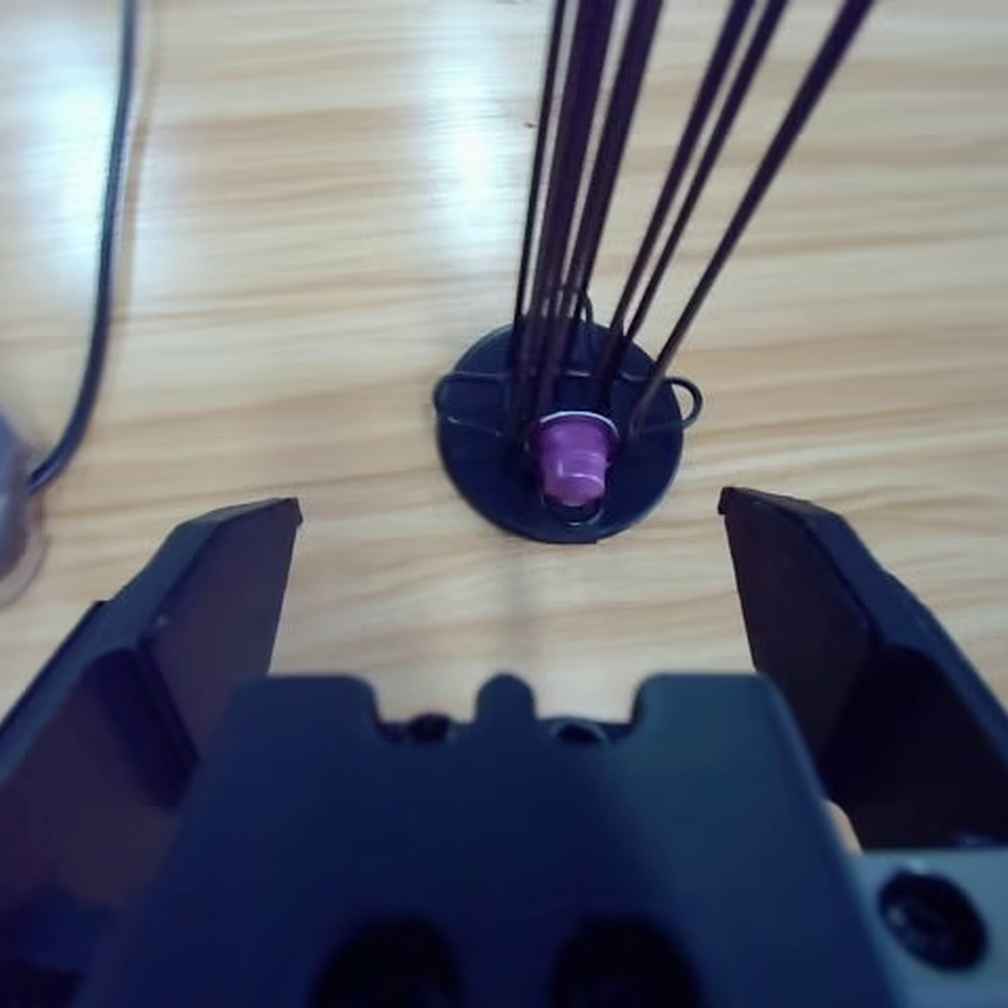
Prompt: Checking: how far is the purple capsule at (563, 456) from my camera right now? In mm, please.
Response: Around 236 millimetres.

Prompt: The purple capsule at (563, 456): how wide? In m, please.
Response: About 0.027 metres across.

